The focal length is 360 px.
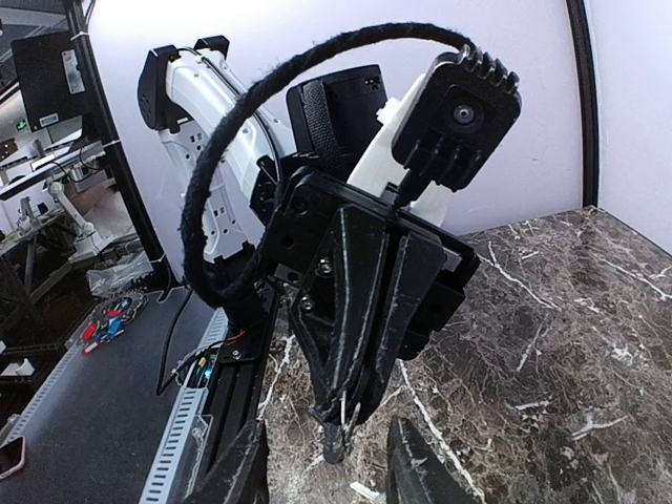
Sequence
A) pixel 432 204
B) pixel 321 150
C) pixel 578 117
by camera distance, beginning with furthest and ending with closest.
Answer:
pixel 578 117 → pixel 321 150 → pixel 432 204

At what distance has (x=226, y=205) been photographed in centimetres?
48.3

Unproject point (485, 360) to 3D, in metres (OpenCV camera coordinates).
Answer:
(0.194, 0.131, 0.396)

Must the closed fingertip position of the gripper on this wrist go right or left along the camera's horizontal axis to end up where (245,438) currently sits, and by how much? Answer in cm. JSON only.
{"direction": "left", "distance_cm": 2.0}

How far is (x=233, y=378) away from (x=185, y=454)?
0.14 m

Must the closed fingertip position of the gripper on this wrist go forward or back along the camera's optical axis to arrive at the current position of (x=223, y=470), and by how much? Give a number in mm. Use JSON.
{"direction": "back", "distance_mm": 28}

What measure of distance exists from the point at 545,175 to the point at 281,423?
2.358 ft

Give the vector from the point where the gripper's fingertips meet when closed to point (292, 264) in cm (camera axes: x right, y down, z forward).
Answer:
(-1.7, -4.7, 8.1)

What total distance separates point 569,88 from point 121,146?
96.7 centimetres

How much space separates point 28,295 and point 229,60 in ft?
10.86

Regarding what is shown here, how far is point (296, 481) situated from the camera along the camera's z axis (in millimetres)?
314

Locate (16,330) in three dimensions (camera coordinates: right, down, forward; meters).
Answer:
(-2.798, 0.698, 2.365)

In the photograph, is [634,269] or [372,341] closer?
[372,341]

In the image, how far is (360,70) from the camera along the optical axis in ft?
0.67

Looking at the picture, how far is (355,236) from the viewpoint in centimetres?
13.6

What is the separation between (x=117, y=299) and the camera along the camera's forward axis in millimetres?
778

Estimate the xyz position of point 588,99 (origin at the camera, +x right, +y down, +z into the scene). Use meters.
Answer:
(0.566, -0.331, 0.583)

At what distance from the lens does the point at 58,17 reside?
0.53m

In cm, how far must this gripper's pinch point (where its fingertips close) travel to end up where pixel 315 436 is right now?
31.0

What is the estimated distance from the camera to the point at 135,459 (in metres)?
0.36

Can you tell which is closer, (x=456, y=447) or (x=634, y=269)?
(x=456, y=447)

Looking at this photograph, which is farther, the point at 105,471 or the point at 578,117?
the point at 578,117

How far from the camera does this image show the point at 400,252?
0.448 feet

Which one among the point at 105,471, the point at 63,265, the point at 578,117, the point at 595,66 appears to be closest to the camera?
the point at 105,471

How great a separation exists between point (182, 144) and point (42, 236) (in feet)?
12.65

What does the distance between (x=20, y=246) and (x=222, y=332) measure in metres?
3.48

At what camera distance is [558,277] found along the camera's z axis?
486 millimetres
